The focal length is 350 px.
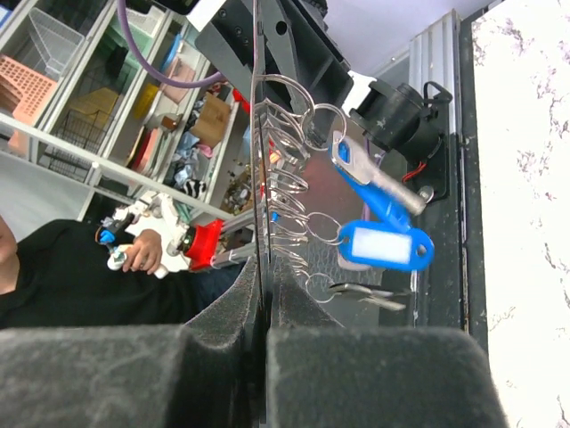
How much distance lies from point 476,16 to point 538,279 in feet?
1.561

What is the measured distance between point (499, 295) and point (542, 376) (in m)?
0.088

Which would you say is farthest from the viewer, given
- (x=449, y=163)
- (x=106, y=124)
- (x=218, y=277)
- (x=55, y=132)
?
(x=106, y=124)

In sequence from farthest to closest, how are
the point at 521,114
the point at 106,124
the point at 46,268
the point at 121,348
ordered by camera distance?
1. the point at 106,124
2. the point at 46,268
3. the point at 521,114
4. the point at 121,348

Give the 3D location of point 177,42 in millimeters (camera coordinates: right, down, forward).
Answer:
(-765, -1209, 2405)

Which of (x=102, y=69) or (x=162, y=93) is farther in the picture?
(x=162, y=93)

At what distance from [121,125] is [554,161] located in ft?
6.899

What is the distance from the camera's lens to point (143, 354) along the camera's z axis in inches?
1.24

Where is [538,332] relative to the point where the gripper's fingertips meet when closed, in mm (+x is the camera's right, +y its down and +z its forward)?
(259, 97, 199)

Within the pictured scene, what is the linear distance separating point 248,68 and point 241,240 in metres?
0.819

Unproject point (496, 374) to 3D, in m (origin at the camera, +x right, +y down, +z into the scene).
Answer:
(0.221, 0.166, 0.364)

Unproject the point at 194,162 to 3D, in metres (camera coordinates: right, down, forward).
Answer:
(-0.594, -0.343, 2.225)

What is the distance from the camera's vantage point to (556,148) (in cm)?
40.2

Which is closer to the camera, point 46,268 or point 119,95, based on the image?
point 46,268

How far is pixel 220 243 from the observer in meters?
1.125

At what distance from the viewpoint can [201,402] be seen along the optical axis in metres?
0.043

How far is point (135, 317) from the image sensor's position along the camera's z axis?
3.112 ft

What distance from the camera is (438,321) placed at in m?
0.441

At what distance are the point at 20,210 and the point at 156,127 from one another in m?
0.978

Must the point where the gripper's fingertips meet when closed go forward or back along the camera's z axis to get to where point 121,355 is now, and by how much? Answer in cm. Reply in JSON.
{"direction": "back", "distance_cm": 11.8}

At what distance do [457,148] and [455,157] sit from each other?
0.018m

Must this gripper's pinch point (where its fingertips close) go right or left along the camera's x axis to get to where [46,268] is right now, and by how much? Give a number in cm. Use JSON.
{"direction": "left", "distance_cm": 59.6}

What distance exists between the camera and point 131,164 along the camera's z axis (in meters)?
2.023

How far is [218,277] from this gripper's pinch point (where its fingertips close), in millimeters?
993

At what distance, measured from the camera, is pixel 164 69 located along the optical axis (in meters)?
2.336

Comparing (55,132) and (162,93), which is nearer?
(55,132)

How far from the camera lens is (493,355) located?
37.3cm
